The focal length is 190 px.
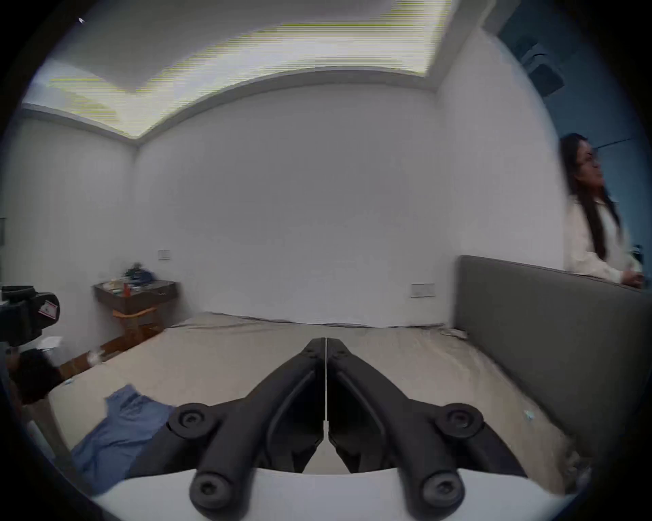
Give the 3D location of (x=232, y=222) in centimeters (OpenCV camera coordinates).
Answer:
(-67.5, -28.4, 128.3)

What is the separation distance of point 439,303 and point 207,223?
1821mm

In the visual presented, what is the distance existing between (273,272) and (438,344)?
3.781ft

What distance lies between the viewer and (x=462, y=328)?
0.99m

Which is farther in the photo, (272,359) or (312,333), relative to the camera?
(312,333)

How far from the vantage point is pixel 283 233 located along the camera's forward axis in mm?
1254

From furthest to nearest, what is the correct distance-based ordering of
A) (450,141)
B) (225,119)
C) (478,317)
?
(225,119) → (450,141) → (478,317)

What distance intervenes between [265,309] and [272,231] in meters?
0.56

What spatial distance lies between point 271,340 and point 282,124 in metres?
1.47

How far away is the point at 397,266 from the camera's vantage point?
1201 millimetres

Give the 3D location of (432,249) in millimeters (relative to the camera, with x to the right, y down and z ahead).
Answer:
(708, -78, 1163)

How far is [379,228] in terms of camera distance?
118.9cm

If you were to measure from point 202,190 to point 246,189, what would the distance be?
0.42 meters

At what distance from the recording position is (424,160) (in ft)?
3.63

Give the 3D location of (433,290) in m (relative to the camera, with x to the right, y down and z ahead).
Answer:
(0.737, 0.202, 1.188)

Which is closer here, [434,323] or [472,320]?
[472,320]

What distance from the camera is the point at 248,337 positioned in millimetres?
1063

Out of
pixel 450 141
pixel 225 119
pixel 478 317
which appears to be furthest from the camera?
pixel 225 119

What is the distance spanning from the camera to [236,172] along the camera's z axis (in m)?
1.24

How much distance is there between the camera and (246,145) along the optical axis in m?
1.21

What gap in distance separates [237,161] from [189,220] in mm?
628

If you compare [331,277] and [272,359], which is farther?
[331,277]

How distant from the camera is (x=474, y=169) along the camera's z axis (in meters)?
1.02
